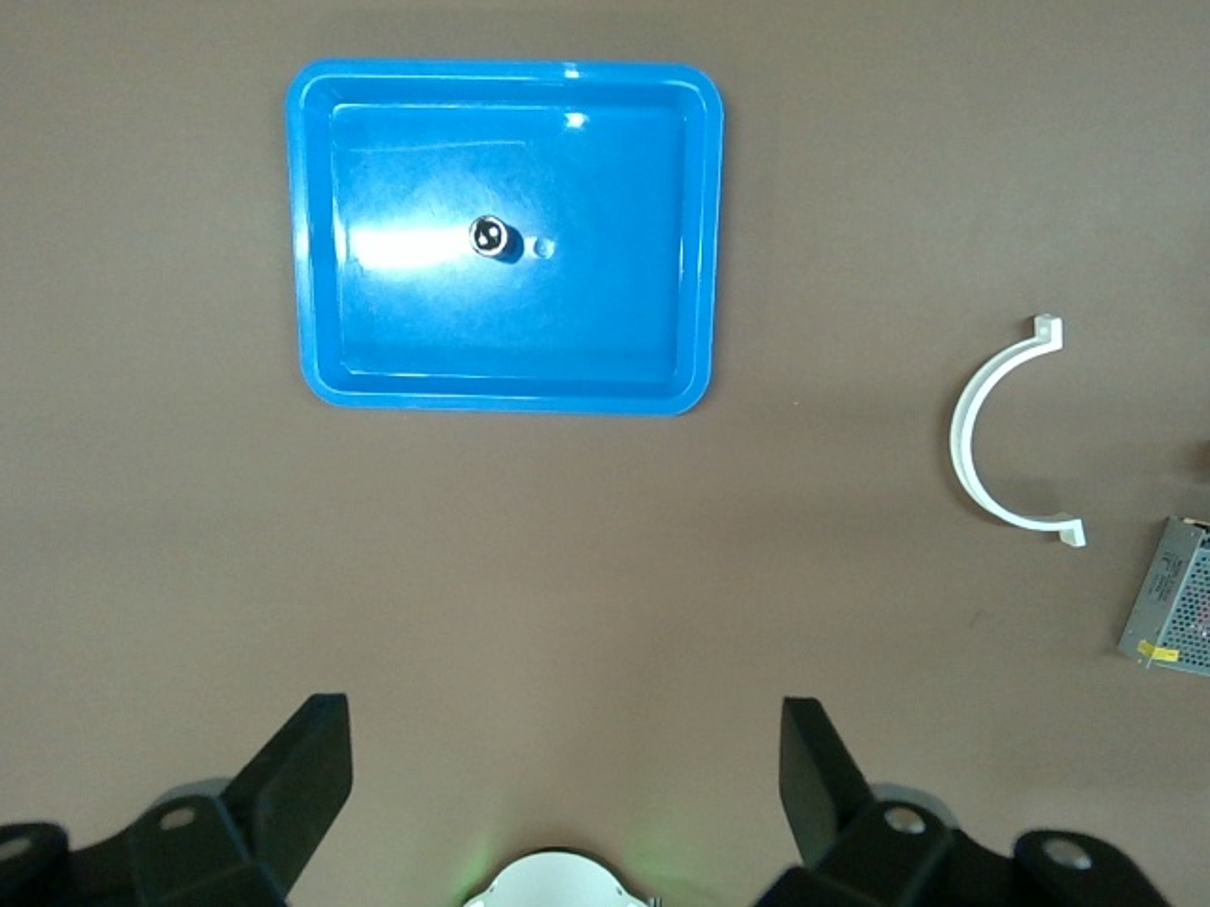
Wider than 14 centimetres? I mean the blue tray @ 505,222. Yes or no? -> Yes.
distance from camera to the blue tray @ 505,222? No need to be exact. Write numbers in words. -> Fifty-nine centimetres.
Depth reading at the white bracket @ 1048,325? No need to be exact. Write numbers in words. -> Fifty-eight centimetres.
